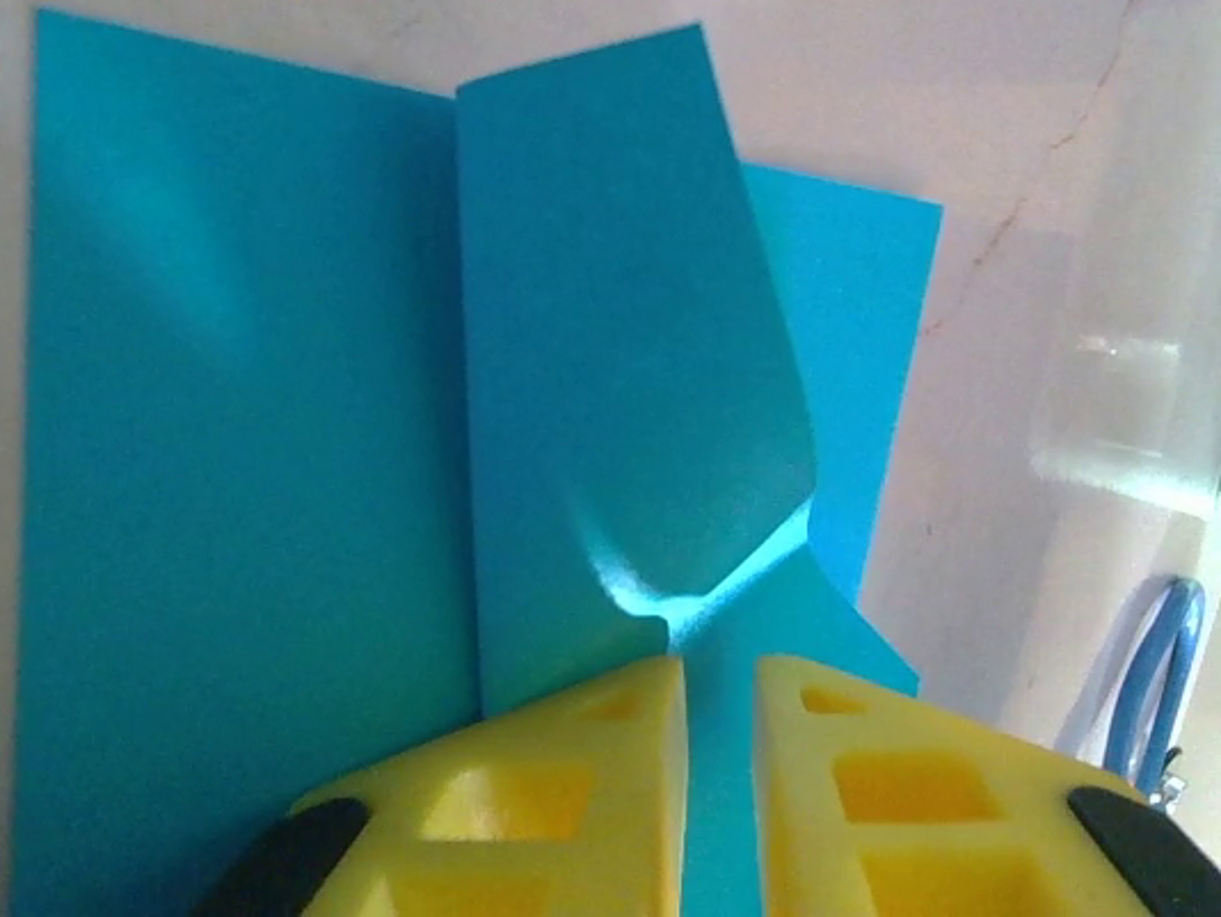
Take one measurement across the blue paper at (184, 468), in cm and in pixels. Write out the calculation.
Actual span ≈ 2.8 cm
Endpoints: (26, 464), (465, 477)
Apparent span = √((465 - 26)² + (477 - 464)²) = 439 px
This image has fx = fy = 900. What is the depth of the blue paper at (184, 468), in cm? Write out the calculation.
Distance from the camera = focal length · actual span / apparent span = 900 · 2.8 / 439 = 5.7 cm
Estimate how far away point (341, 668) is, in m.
0.065
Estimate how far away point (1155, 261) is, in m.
0.225
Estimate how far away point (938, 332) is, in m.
0.132
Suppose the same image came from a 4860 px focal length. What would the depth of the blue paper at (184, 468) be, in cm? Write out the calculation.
Distance from the camera = focal length · actual span / apparent span = 4860 · 2.8 / 439 = 31.0 cm
